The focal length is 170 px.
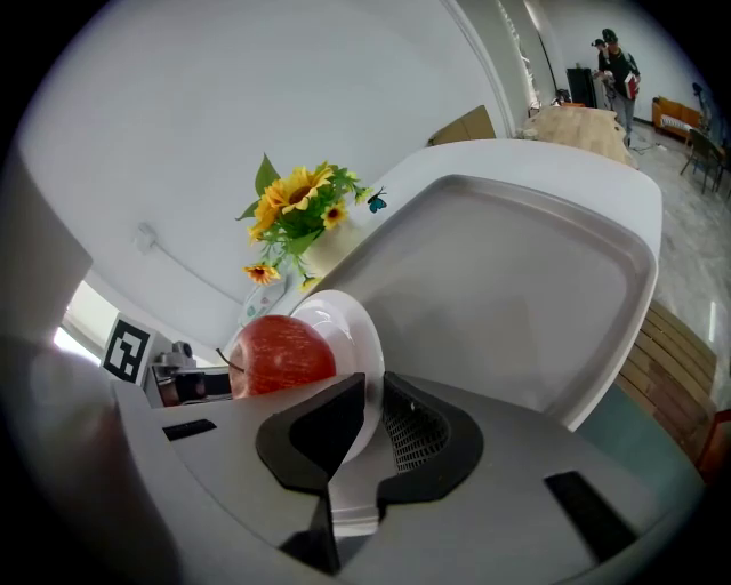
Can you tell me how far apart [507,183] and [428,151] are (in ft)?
1.244

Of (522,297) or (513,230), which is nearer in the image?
(522,297)

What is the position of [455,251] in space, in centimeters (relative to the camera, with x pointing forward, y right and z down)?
(16.1, 8.3, -3.9)

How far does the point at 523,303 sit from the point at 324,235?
0.753ft

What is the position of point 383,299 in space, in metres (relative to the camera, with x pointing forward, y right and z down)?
(0.184, 0.013, 0.009)

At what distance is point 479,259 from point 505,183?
10.7 centimetres

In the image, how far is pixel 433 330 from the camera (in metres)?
0.134

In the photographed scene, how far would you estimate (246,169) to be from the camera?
41.2 centimetres

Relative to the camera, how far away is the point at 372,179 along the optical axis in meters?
0.612

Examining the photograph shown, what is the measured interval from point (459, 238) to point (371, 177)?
596mm

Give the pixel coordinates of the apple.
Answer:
(279, 354)

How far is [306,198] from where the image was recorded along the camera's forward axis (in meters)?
0.170

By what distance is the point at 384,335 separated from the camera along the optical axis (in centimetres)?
15.9

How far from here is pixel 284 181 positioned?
18.8cm

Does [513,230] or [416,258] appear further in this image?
[416,258]

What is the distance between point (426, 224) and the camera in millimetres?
204

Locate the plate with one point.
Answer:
(348, 330)

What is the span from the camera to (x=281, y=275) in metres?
0.416

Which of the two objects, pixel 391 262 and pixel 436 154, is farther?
pixel 436 154
